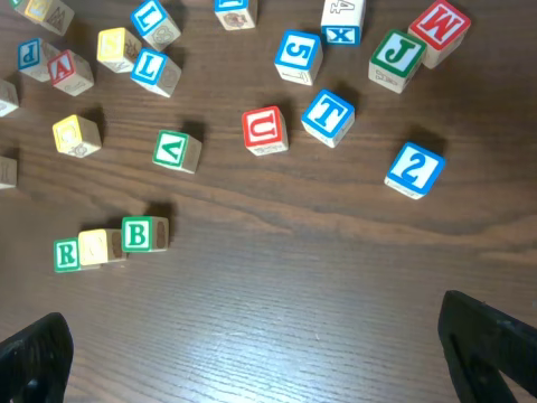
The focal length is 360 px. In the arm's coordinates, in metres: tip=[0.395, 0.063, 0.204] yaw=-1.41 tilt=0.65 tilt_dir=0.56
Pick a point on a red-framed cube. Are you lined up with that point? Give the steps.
Red-framed cube: pixel (262, 121)
Going straight down, the gripper lands at: (318, 282)
Offset right in the image ~ -0.037 m
Offset up in the image ~ 0.128 m
Image right, in the arm's axes = (cos(yaw), sin(yaw)) = (cos(-1.41), sin(-1.41)) = (0.160, -0.987)
Image up, in the arm's axes = (-sin(yaw), cos(yaw)) = (0.987, 0.160)
Move = offset right * image right + offset up * image up = -0.037 * (0.160, -0.987) + 0.128 * (0.987, 0.160) = (0.120, 0.057) m
New position = tip + move = (0.395, 0.063) + (0.120, 0.057) = (0.515, 0.120) m
Distance to move = sqrt(0.120**2 + 0.057**2) = 0.133 m
Lined up (within 0.02 m)? 0.133 >= 0.02, so no
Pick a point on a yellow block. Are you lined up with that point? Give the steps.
Yellow block: pixel (65, 129)
Going straight down, the gripper lands at: (318, 282)
Offset right in the image ~ -0.234 m
Offset up in the image ~ 0.142 m
Image right, in the arm's axes = (cos(yaw), sin(yaw)) = (cos(-1.41), sin(-1.41)) = (0.160, -0.987)
Image up, in the arm's axes = (-sin(yaw), cos(yaw)) = (0.987, 0.160)
Move = offset right * image right + offset up * image up = -0.234 * (0.160, -0.987) + 0.142 * (0.987, 0.160) = (0.103, 0.254) m
New position = tip + move = (0.395, 0.063) + (0.103, 0.254) = (0.498, 0.317) m
Distance to move = sqrt(0.103**2 + 0.254**2) = 0.274 m
Lined up (within 0.02 m)? 0.274 >= 0.02, so no
